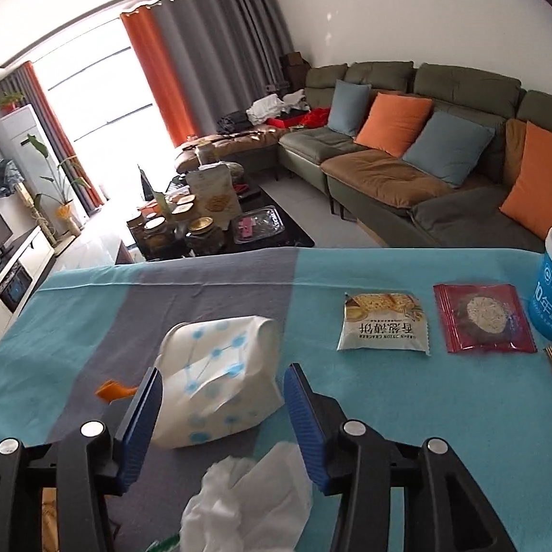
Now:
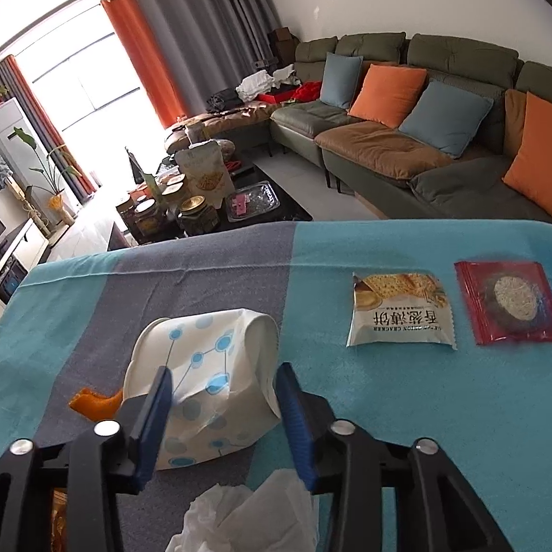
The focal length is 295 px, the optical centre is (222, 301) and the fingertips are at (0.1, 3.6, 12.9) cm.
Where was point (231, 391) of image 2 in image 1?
[246, 374]
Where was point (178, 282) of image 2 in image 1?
[196, 294]
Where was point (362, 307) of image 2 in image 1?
[350, 319]
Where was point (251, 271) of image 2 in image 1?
[260, 288]
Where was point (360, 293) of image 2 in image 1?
[349, 308]
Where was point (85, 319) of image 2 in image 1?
[107, 322]
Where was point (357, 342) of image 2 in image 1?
[345, 347]
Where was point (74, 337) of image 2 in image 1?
[97, 338]
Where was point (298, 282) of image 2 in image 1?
[299, 298]
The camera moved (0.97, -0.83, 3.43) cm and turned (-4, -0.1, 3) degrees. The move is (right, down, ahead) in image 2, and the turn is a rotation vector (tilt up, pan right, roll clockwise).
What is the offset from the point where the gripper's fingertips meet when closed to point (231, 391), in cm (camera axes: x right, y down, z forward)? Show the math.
Match in image 1: (246, 374)
Lens distortion: small
With the camera's turn undone = (246, 374) rotated by (4, 0.1, -3) degrees = (249, 351)
Disparity in y = 351 - 391 = -40 px
Pixels from centre = 351 - 301 = 50 px
Depth = (focal length * move down - pixels from centre * move ahead) / disparity = (295 * (-0.83) - 50 * 3.43) / (-40) = (-244.85 - 171.5) / (-40) = -416.35 / (-40) = 10.4 cm
Right of the camera = (x - centre x) * depth / focal length = (231 - 222) * 10.4 / 295 = 0.3 cm
Down from the camera = (y - centre y) * depth / focal length = (391 - 301) * 10.4 / 295 = 3.2 cm
From the fingertips = (right, down, depth) - fingertips = (0.3, 3.2, 10.4) - (0.1, 3.6, 12.9) = (0.2, -0.4, -2.5) cm
Is that point where the fingertips would close? yes
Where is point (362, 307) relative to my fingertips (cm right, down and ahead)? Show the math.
Match in image 1: (350, 319)
Lens distortion: significant, but it mostly cancels in the depth
With the camera's turn undone = (350, 319) rotated by (4, 0.1, -3) degrees = (351, 292)
Disparity in y = 292 - 307 = -15 px
Pixels from centre = 292 - 301 = -9 px
Depth = (focal length * move down - pixels from centre * move ahead) / disparity = (295 * (-0.83) - (-9) * 3.43) / (-15) = (-244.85 - (-30.87)) / (-15) = -213.98 / (-15) = 14.3 cm
Right of the camera ~ 7.3 cm
Down from the camera ~ 0.4 cm
From the fingertips = (right, down, depth) - fingertips = (7.3, 0.4, 14.3) - (0.1, 3.6, 12.9) = (7.2, -3.2, 1.4) cm
Is that point where the fingertips would close? no
